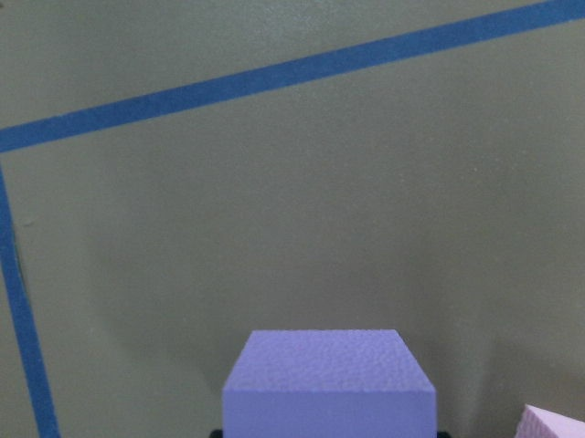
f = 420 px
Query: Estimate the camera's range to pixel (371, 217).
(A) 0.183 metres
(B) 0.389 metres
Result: A
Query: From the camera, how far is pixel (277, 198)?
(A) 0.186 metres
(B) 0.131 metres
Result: A
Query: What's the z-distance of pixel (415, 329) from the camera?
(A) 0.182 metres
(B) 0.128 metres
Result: A
